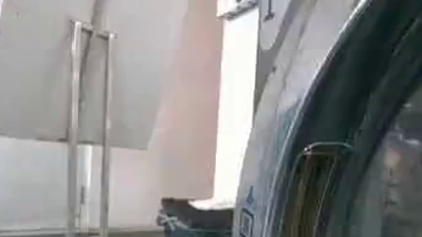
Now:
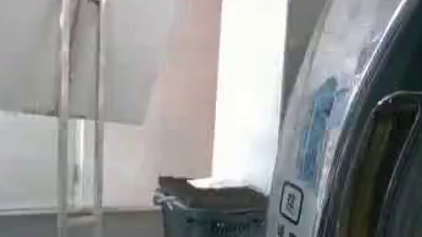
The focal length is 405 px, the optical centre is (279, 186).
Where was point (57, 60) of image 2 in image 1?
[68, 91]
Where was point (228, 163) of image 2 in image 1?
[227, 185]
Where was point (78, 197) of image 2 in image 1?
[85, 218]
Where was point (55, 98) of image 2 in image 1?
[66, 125]
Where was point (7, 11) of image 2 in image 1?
[24, 48]
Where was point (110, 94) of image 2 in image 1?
[116, 121]
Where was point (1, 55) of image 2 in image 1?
[18, 87]
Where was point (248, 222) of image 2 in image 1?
out of view
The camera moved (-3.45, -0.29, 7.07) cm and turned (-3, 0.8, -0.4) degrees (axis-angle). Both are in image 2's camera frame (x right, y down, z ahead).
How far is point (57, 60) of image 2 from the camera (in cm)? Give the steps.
Same point in image 1: (68, 91)
Lens distortion: small
Corrected for the turn = (68, 91) rotated by (3, -0.8, 0.4) degrees = (58, 66)
Shift in y = 66 - 60 = 6 px, too small to triangulate
Depth by eye ≈ 119.7 cm
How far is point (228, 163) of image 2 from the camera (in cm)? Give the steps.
Same point in image 1: (227, 185)
Lens distortion: small
Corrected for the turn = (227, 185) rotated by (3, -0.8, 0.4) degrees = (221, 163)
Shift in x = 221 - 228 = -7 px, too small to triangulate
Depth by eye ≈ 192.5 cm
